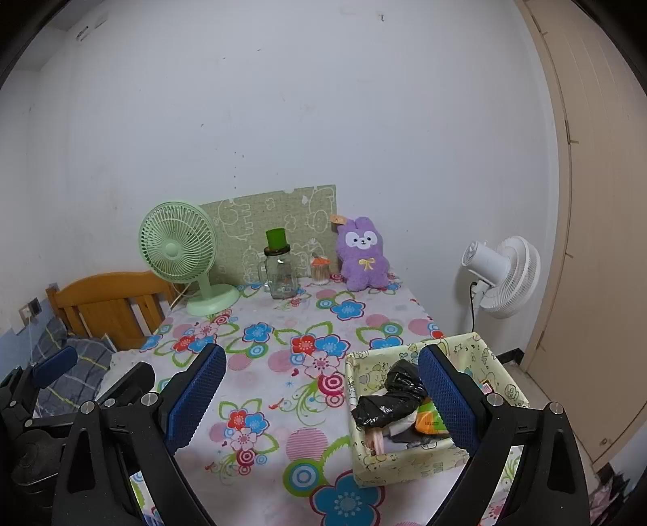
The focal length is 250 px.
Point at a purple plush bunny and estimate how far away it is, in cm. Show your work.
Location: (364, 267)
Edges: (341, 259), (382, 249)
Size in pixels = sqrt((382 - 341)^2 + (259 - 249)^2) = 42 px
Real size: about 11.9 cm
Distance from the camera = focal length * real size / size in pixels = 250 * 11.9 / 42 = 70.8 cm
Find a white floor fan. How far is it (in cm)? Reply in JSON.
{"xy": [506, 271], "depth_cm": 63.7}
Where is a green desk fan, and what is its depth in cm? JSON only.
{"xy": [176, 232], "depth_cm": 50.5}
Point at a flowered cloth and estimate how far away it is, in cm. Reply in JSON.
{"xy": [268, 453], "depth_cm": 27.1}
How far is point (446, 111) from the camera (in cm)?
62.0
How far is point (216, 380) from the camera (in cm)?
9.6
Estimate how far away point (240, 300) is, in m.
0.702
